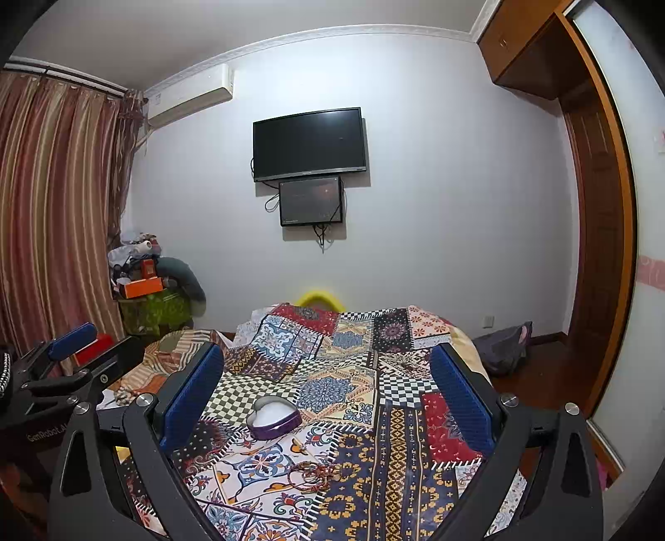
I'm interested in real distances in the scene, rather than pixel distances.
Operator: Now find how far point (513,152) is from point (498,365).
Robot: roughly 4.7 ft
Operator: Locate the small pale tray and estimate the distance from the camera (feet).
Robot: I don't see any small pale tray in this image.
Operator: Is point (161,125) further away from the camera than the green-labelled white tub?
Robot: No green-labelled white tub in view, so I can't say.
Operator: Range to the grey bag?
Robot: It's about 4.2 ft away.
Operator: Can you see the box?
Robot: Yes
